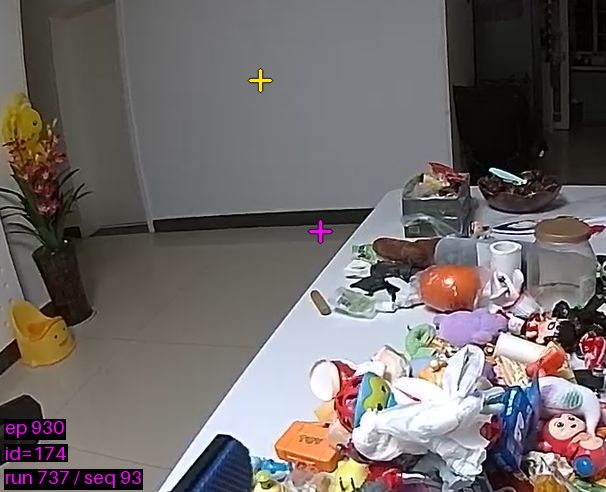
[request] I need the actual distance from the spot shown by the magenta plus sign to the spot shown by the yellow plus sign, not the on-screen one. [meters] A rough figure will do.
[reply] 1.1 meters
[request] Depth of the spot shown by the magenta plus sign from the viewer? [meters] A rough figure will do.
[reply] 3.8 meters
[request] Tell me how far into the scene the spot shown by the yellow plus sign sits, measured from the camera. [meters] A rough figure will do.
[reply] 3.7 meters
